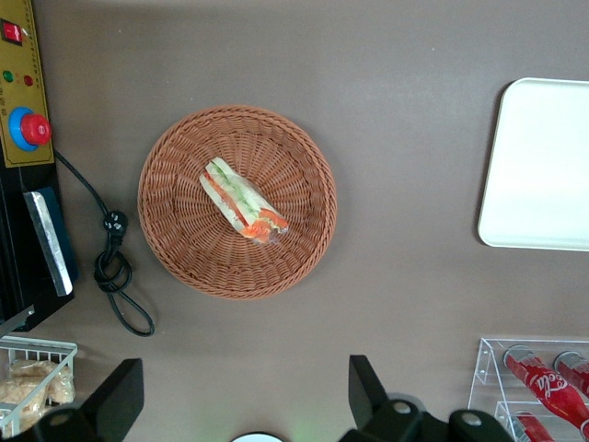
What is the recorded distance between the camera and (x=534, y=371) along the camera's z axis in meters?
0.588

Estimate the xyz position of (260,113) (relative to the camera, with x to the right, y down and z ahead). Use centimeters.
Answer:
(-5.1, -15.7, 50.0)

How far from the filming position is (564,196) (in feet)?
1.902

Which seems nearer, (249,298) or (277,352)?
(249,298)

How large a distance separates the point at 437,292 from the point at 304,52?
44.9 centimetres

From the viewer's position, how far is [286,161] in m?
0.551

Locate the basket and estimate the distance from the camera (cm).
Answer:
[179,238], 56.7 cm

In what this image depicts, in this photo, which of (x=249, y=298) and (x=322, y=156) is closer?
(x=322, y=156)

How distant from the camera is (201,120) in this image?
497 mm

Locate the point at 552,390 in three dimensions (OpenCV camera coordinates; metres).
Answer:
(0.397, 0.257, 0.551)

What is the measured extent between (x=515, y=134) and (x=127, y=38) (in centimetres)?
60.8

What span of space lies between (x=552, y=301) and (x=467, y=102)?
0.382m

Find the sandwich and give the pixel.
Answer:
(240,200)

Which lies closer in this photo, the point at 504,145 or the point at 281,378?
the point at 504,145

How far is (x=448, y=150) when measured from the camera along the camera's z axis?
0.563m

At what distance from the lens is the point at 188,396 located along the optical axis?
0.662 metres

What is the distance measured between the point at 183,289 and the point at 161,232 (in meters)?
0.120

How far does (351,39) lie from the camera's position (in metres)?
0.524

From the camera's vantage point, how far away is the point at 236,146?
0.544 metres
